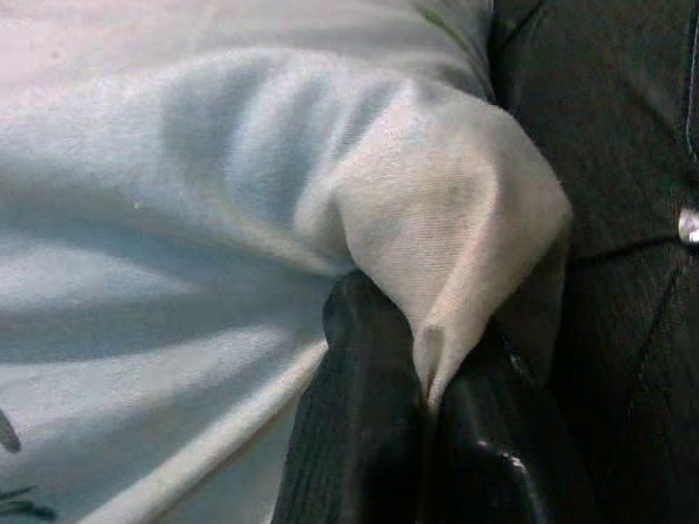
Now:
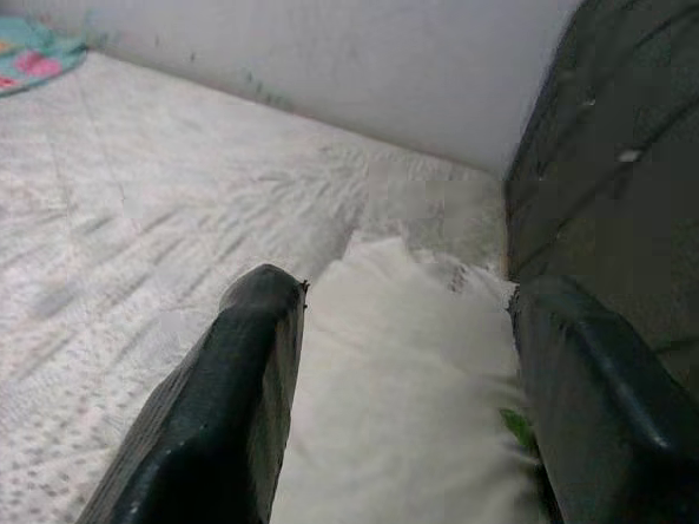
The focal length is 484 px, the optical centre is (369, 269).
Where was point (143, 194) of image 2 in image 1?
out of view
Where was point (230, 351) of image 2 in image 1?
on the gripper
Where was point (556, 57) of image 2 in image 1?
out of view
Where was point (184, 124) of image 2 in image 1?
out of view
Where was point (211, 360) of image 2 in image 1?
on the gripper
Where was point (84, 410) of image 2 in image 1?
out of view
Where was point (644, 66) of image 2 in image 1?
out of view
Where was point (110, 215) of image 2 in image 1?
out of view
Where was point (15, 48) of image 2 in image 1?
out of view
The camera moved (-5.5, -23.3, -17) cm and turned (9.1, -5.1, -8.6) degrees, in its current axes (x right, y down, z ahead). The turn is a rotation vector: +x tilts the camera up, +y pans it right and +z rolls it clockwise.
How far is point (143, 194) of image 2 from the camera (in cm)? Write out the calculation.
Same point in image 1: out of view, so can't triangulate
Depth ≈ 91.4 cm
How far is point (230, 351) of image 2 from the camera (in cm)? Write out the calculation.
Same point in image 1: it moves with the camera, so can't triangulate
Depth ≈ 6.8 cm
